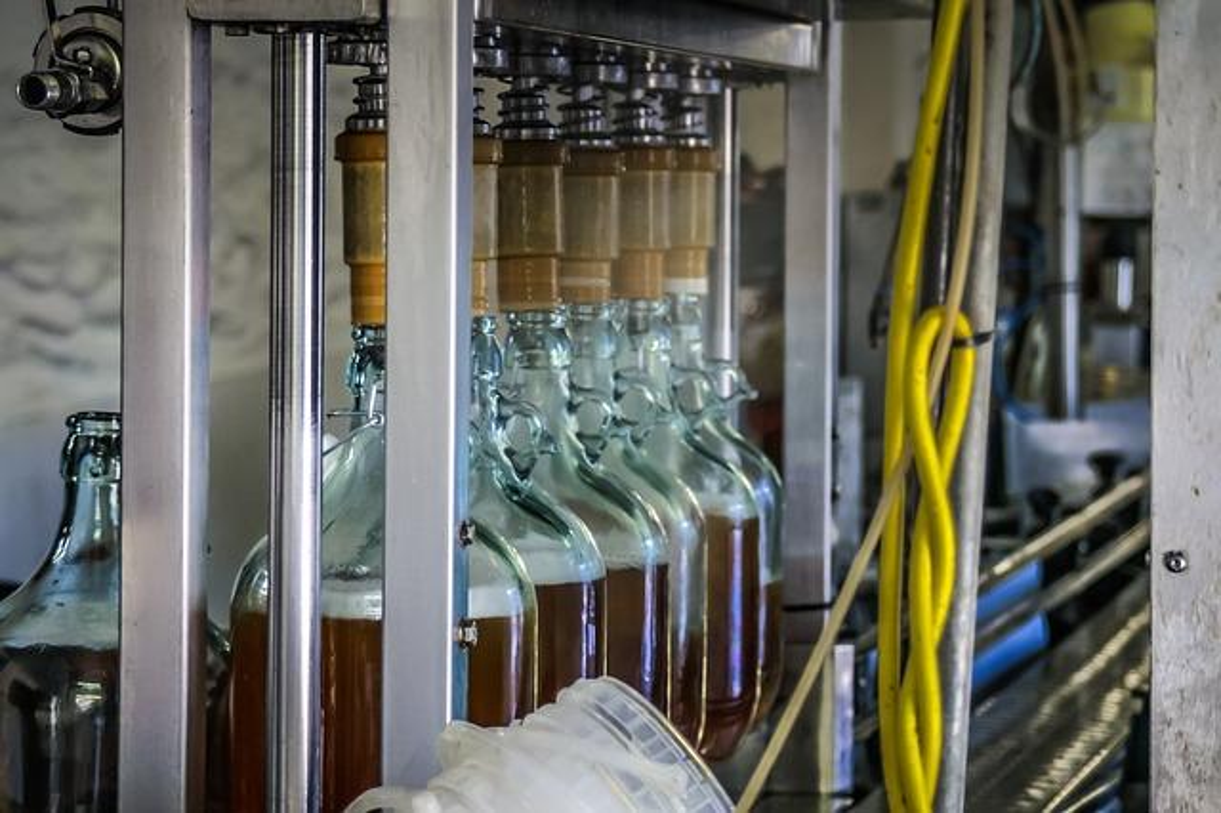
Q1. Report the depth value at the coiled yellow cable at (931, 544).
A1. 2.01 meters

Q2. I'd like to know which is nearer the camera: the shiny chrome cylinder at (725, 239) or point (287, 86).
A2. Point (287, 86)

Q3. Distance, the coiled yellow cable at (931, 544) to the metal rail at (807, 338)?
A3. 0.29 meters

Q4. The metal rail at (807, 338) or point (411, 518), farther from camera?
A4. The metal rail at (807, 338)

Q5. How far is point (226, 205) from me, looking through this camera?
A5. 2.20 meters

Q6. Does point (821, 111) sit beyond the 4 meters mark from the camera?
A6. No

